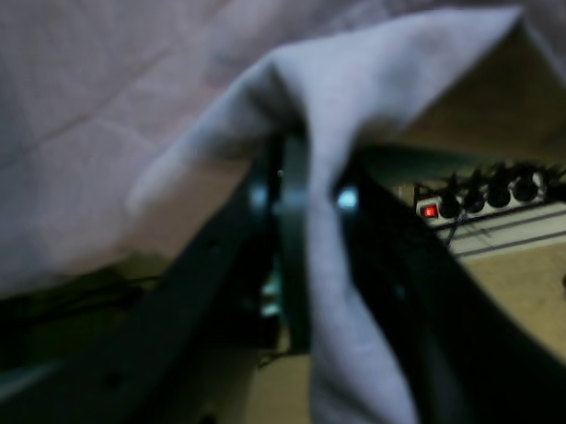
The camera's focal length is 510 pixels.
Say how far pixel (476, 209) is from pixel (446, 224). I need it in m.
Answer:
0.058m
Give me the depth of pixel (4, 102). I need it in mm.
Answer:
292mm
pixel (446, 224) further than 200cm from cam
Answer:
nope
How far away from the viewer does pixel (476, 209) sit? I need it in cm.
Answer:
84.6cm
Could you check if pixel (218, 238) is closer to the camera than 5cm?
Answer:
nope
